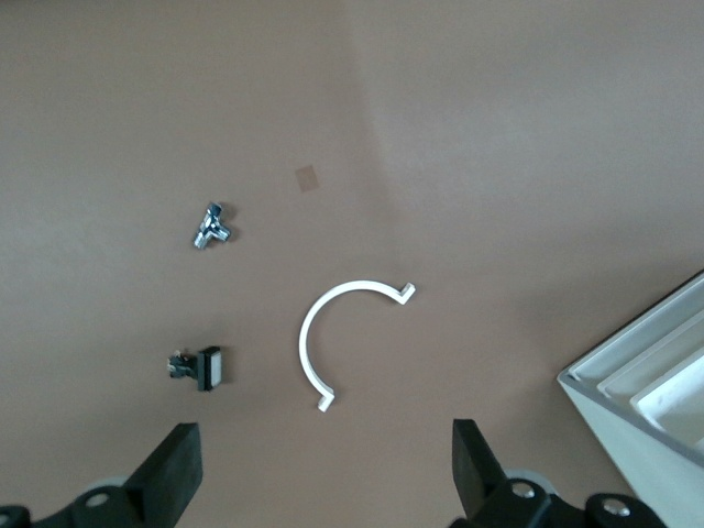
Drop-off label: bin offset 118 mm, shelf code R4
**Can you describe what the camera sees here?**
A plain beige-brown surface holds a white curved strip with notched ends, a small shiny metal T-shaped fitting, and a small black part with a metallic end. Part of a white container with compartments is at the right edge. Two dark gripper fingers reach in from the bottom.

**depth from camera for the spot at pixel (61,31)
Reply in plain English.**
Looks like 50.7 cm.

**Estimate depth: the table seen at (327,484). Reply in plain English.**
Its depth is about 57.2 cm.

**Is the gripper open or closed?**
The gripper is open, with its two fingers spread wide apart.

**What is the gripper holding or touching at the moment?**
Nothing.

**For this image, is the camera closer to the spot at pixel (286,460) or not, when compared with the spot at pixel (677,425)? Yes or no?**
no

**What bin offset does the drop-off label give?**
118 mm

